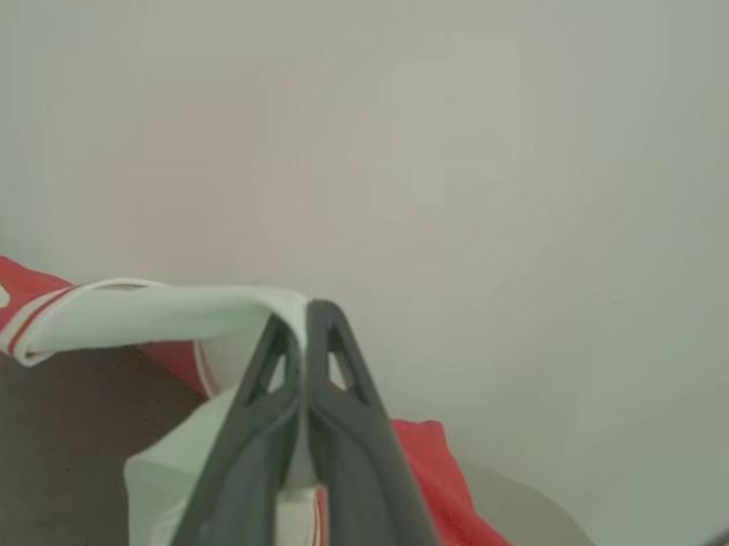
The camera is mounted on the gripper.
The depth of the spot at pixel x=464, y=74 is 46 centimeters.
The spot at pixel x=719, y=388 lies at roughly 83 centimeters from the camera.
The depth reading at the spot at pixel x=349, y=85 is 44 centimeters.
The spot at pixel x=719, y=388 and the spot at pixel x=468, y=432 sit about 39 centimeters from each other.
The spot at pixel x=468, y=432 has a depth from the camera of 71 centimeters.
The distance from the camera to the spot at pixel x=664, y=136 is 57 centimeters.
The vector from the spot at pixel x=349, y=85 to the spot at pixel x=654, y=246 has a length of 40 centimeters.
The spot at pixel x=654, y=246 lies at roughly 64 centimeters from the camera.
